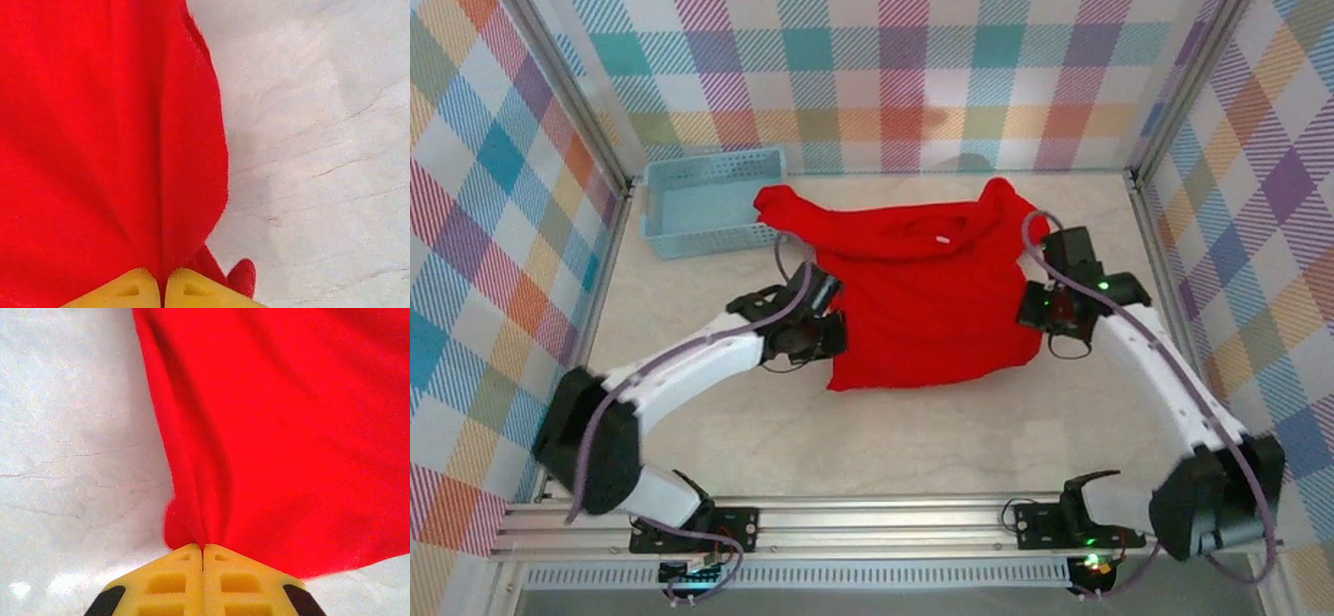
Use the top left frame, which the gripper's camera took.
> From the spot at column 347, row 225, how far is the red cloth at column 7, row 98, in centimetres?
21.8 cm
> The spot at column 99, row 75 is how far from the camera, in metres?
0.232 m
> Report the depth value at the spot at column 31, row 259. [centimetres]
21.8 cm
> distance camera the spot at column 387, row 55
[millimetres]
245 mm
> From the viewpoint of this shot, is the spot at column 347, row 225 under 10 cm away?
No
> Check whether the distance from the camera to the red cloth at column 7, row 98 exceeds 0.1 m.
Yes
